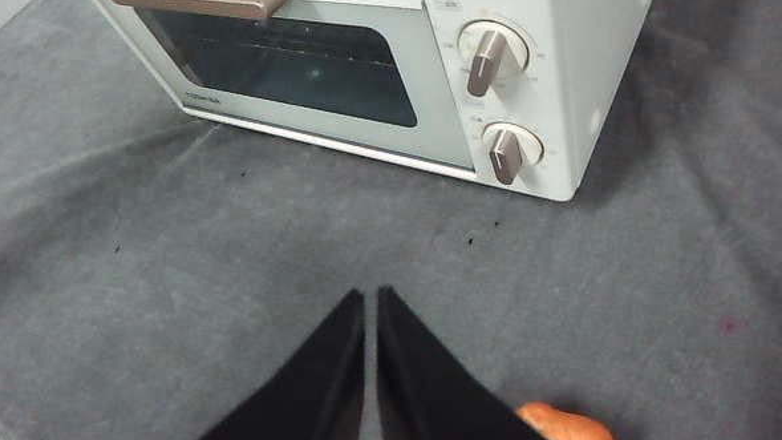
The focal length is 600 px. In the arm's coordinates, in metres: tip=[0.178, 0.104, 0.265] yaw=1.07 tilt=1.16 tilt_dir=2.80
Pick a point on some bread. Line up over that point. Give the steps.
Bread: at (570, 436)
Where the gripper would land: below the image
Error right in the image: about 0.028 m
Error up in the image: about 0.045 m
Image right, in the arm's axes = (cos(yaw), sin(yaw)) = (cos(1.07), sin(1.07)) = (0.480, 0.877)
Image up, in the arm's axes = (-sin(yaw), cos(yaw)) = (-0.877, 0.480)
Move = error right * image right + error up * image up = 0.028 * (0.480, 0.877) + 0.045 * (-0.877, 0.480) = (-0.026, 0.046) m
Goal = tip + move = (0.178, 0.104) + (-0.026, 0.046) = (0.152, 0.150) m
Distance to move = sqrt((-0.026)^2 + 0.046^2) = 0.053 m
Lined up before the move (within 0.02 m)? 0.053 >= 0.02, so no
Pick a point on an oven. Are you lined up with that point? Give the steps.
Oven: at (371, 7)
Where the gripper would land: below the image
Error right in the image: about -0.021 m
Error up in the image: about 0.214 m
Image right, in the arm's axes = (cos(yaw), sin(yaw)) = (cos(1.07), sin(1.07)) = (0.480, 0.877)
Image up, in the arm's axes = (-sin(yaw), cos(yaw)) = (-0.877, 0.480)
Move = error right * image right + error up * image up = -0.021 * (0.480, 0.877) + 0.214 * (-0.877, 0.480) = (-0.198, 0.084) m
Goal = tip + move = (0.178, 0.104) + (-0.198, 0.084) = (-0.020, 0.188) m
Distance to move = sqrt((-0.198)^2 + 0.084^2) = 0.215 m
Lined up (within 0.02 m)? 0.215 >= 0.02, so no
